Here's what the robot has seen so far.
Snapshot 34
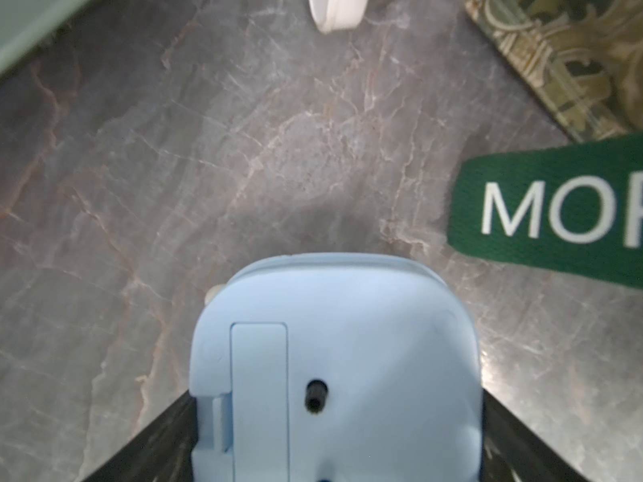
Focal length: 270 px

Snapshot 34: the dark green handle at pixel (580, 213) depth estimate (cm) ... 8.0
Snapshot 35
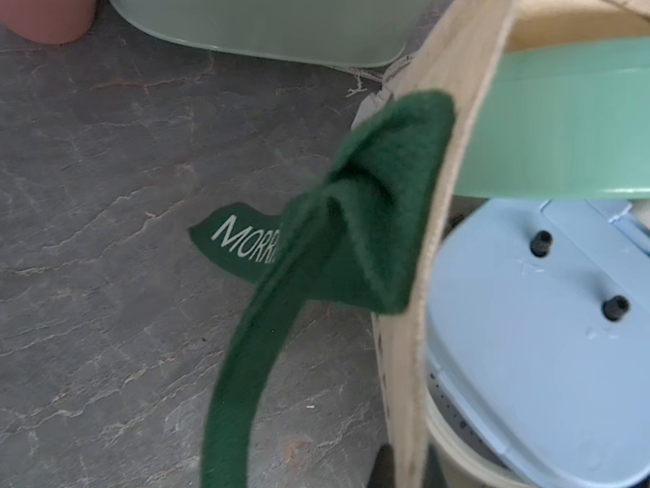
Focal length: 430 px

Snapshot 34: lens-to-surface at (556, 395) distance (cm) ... 11.1
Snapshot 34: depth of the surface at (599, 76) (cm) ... 9.2
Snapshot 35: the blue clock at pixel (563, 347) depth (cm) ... 13.4
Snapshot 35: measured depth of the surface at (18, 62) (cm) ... 31.8
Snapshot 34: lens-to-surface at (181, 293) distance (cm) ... 12.1
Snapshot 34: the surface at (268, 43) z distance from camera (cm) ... 11.4
